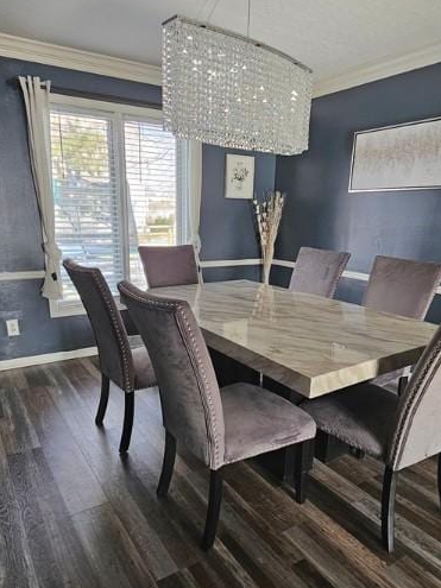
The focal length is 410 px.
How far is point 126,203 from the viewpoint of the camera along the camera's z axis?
3.64 meters

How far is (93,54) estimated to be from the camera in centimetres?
331

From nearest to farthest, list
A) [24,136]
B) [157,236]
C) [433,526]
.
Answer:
1. [433,526]
2. [24,136]
3. [157,236]

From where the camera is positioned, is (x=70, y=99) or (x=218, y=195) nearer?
(x=70, y=99)

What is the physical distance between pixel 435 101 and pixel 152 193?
233cm

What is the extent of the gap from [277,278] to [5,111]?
2.90m

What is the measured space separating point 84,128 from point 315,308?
2429mm

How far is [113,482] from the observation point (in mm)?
1912

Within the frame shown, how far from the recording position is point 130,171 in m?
3.66

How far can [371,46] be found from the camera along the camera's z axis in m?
3.05

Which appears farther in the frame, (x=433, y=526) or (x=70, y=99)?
(x=70, y=99)

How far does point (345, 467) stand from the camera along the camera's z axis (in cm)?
209

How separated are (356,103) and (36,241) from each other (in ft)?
9.52

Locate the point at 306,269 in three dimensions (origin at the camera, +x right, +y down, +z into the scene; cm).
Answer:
(67, -18, 318)

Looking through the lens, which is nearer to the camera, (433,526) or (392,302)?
(433,526)

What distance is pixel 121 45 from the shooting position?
3161mm

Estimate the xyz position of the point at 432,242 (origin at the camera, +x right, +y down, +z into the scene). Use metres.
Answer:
(1.58, -0.37, 3.07)

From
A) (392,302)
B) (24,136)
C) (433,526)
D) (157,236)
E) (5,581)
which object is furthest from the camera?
(157,236)

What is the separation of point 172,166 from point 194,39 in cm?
193

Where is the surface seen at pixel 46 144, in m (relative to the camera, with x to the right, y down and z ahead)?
(-1.31, -1.12, 3.22)

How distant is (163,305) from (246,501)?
1.08 meters

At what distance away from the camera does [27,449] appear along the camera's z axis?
2.18 meters

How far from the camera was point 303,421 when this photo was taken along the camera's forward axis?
1642 millimetres
